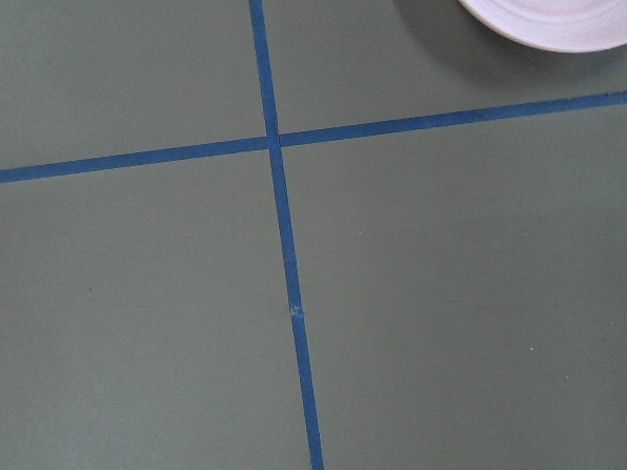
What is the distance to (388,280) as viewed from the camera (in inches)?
15.34

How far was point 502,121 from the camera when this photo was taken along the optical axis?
15.12 inches

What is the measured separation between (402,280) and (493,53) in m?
0.190

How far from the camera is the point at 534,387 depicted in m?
0.396

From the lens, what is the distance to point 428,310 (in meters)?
0.391

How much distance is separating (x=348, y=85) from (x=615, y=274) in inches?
10.31

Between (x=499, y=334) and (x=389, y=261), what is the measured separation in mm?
107

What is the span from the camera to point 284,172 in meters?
0.384

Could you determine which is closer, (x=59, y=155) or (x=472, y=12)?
(x=472, y=12)

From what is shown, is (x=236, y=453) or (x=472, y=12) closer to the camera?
(x=472, y=12)

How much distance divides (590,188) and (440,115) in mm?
134

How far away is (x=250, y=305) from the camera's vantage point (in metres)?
0.389

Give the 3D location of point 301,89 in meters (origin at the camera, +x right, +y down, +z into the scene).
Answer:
(-0.009, -0.112, 0.381)

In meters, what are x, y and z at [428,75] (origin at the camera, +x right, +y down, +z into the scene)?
(0.089, -0.124, 0.381)

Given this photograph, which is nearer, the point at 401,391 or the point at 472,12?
the point at 472,12

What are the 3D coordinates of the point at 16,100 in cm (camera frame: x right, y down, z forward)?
(-22.9, -10.4, 37.9)

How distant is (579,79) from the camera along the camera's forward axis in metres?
0.383

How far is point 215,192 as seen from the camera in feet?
1.261

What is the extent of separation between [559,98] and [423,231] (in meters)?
0.148

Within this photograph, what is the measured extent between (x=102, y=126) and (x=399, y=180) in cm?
23.4

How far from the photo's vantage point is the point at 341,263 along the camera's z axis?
15.30 inches
